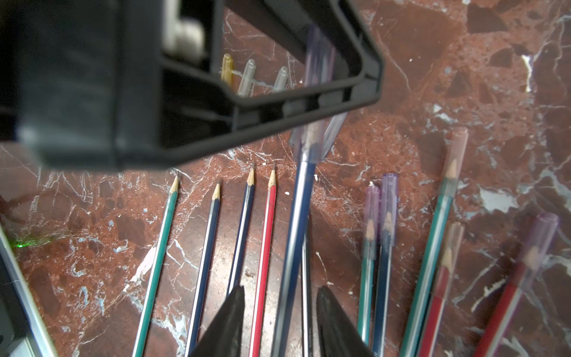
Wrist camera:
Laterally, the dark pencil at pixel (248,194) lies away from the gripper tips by 2.6 centimeters to the left.
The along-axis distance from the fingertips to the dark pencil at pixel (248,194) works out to 7.7 centimeters.
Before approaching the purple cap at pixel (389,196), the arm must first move 7.5 centimeters to the right and 1.6 centimeters up.
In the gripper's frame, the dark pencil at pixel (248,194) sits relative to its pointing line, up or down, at 0.6 centimeters up.
